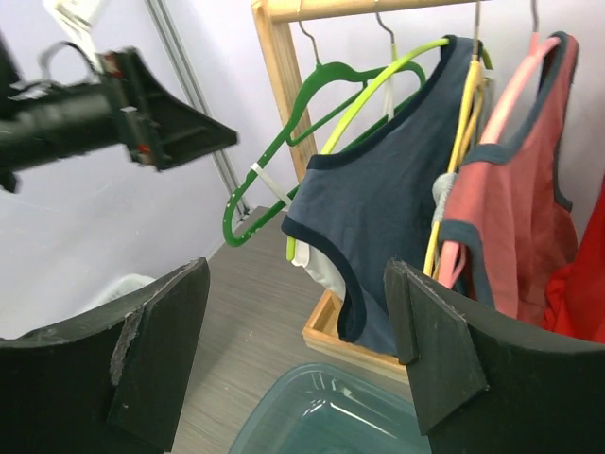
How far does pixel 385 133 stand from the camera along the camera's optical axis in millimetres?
412

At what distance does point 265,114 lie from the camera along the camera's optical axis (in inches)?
33.45

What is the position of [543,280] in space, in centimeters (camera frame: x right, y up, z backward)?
(38.1, -8.5, -58.3)

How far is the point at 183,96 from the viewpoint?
2.925 ft

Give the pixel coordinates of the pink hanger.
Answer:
(510,85)

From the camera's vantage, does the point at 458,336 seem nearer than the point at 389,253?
Yes

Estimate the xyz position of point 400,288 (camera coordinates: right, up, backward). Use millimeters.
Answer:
(35, -23, -136)

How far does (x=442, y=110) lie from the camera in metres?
0.452

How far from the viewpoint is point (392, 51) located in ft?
1.958

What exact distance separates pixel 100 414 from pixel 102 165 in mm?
800

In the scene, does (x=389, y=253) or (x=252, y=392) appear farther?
(x=252, y=392)

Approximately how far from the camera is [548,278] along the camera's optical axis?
58.1 cm

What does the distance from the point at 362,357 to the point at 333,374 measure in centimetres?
6.7

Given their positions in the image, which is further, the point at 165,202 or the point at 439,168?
the point at 165,202

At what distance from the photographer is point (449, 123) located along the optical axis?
467mm

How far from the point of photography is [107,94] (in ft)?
0.989

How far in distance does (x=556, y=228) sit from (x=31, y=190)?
88.2 centimetres

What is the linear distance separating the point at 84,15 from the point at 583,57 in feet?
1.878
